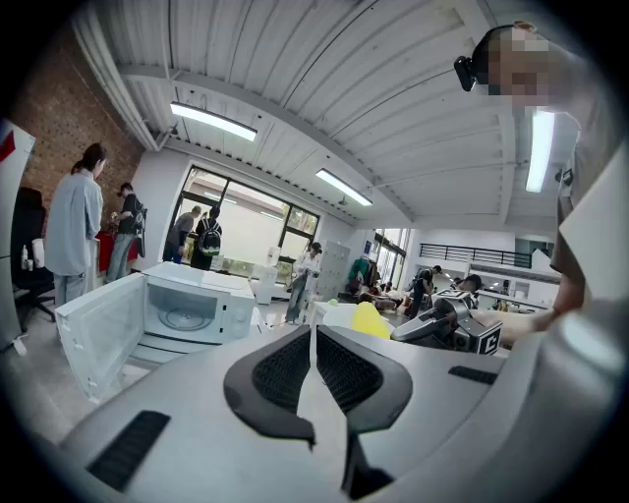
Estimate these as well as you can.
The microwave at (192, 308) is how far from the camera? Answer in cm. Format: JSON
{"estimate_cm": 59}
between the corn at (371, 320) and the spot at (201, 290) which is further from camera
Format: JSON
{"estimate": "spot at (201, 290)"}
So how far away from us is the spot at (410, 192) in this picture? Answer in cm. Format: JSON
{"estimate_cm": 232}
